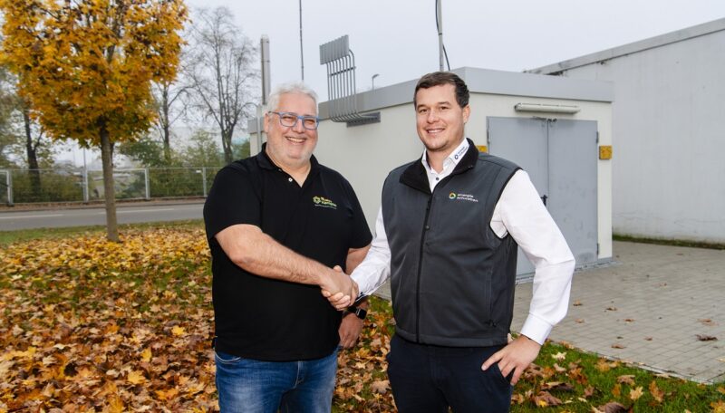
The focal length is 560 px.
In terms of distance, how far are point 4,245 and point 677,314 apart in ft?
43.1

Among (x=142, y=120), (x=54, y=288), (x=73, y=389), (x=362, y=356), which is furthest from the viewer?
(x=142, y=120)

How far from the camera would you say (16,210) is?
24.5 metres

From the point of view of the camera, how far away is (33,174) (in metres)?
26.1

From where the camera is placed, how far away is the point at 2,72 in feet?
87.7

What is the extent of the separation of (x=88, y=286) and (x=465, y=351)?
7143 millimetres

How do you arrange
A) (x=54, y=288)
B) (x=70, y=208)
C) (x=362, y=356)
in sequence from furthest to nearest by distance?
(x=70, y=208) > (x=54, y=288) > (x=362, y=356)

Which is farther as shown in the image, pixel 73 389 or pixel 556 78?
pixel 556 78

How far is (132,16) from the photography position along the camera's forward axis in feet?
34.8

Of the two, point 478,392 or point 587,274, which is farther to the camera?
point 587,274

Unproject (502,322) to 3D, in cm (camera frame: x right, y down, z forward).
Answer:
(56, 47, 223)

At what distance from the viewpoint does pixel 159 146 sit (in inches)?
1323

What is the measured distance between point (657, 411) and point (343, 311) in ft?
8.03

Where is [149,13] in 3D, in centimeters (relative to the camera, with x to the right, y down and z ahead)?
(-415, -376, 1079)

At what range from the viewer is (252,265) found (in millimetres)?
2209

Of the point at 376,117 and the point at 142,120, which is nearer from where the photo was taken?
the point at 376,117

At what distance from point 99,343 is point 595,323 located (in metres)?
5.19

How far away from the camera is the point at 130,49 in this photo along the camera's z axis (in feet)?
35.2

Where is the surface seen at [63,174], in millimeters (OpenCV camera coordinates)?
(-14527, -1565, 27016)

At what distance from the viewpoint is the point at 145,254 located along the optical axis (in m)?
10.3

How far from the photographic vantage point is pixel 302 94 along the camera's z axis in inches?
102

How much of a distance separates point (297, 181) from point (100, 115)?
33.0 ft

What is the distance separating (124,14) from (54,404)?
8.82 metres
